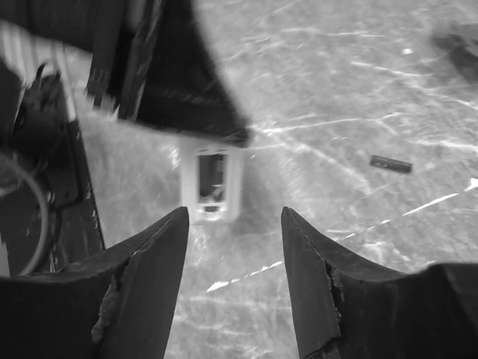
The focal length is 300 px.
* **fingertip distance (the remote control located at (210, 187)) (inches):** 3.5
